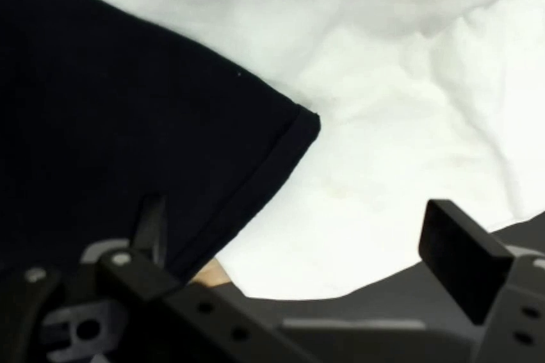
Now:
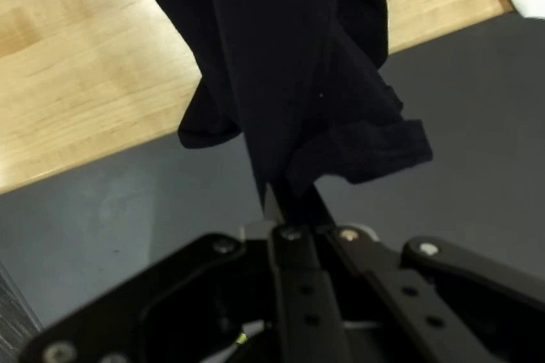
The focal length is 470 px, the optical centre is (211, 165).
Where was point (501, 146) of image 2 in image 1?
hidden
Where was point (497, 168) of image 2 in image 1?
hidden
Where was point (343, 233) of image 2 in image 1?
on the gripper
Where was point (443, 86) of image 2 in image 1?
hidden
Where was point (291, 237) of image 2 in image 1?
on the gripper
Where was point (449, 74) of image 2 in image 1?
hidden
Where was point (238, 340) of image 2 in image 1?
on the gripper
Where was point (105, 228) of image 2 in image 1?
out of view
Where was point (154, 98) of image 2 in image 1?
out of view
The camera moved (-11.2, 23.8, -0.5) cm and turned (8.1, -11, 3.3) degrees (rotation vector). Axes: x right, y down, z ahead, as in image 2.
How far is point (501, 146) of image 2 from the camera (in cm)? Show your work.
Same point in image 1: hidden, so can't triangulate
Depth ≈ 137.8 cm
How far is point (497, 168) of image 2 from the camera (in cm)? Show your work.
Same point in image 1: hidden, so can't triangulate
Depth ≈ 140.6 cm
